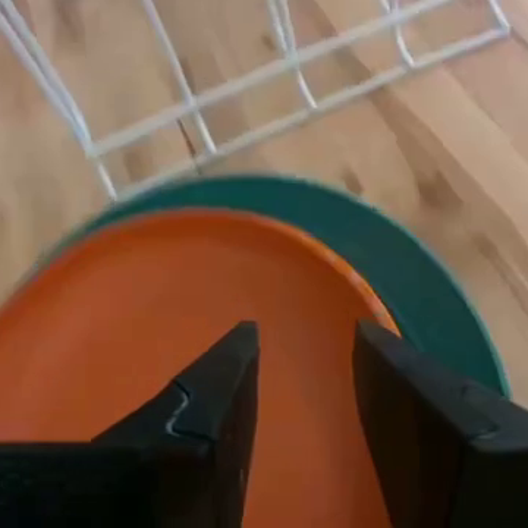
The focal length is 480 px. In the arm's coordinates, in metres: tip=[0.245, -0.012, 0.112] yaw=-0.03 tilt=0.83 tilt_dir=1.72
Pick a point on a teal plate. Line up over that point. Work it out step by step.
Teal plate: pixel (404, 272)
Going straight down, the gripper lands at: (344, 403)
Gap right in the picture ~ 0.029 m
Gap up in the picture ~ 0.059 m
Picture right, in the arm's axes = (cos(yaw), sin(yaw)) = (cos(-0.03), sin(-0.03)) = (1.000, -0.030)
Picture up, in the arm's axes = (-sin(yaw), cos(yaw)) = (0.030, 1.000)
Move = gap right * picture right + gap up * picture up = 0.029 * (1.000, -0.030) + 0.059 * (0.030, 1.000) = (0.031, 0.058) m
Target = tip + move = (0.245, -0.012) + (0.031, 0.058) = (0.276, 0.046) m
Distance to move = sqrt(0.031**2 + 0.058**2) = 0.066 m
Lined up before the move (within 0.02 m)? 0.066 >= 0.02, so no
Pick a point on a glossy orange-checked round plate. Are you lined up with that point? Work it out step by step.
Glossy orange-checked round plate: pixel (118, 314)
Going straight down, the gripper lands at: (344, 403)
Gap right in the picture ~ -0.103 m
Gap up in the picture ~ 0.043 m
Picture right, in the arm's axes = (cos(yaw), sin(yaw)) = (cos(-0.03), sin(-0.03)) = (1.000, -0.030)
Picture up, in the arm's axes = (-sin(yaw), cos(yaw)) = (0.030, 1.000)
Move = gap right * picture right + gap up * picture up = -0.103 * (1.000, -0.030) + 0.043 * (0.030, 1.000) = (-0.102, 0.046) m
Target = tip + move = (0.245, -0.012) + (-0.102, 0.046) = (0.143, 0.034) m
Distance to move = sqrt((-0.102)**2 + 0.046**2) = 0.112 m
Lined up (within 0.02 m)? 0.112 >= 0.02, so no
